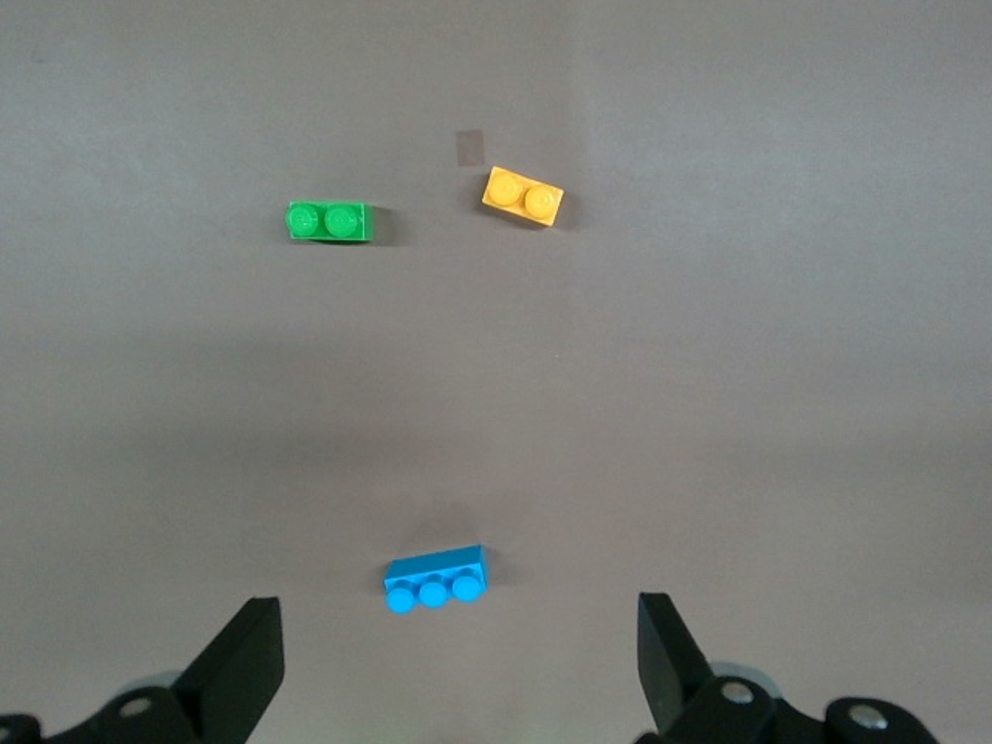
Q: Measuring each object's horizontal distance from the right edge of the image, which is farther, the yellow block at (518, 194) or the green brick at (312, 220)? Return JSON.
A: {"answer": "the green brick"}
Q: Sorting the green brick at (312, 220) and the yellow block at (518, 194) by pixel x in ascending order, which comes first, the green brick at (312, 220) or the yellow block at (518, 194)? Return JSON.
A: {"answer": "the green brick"}
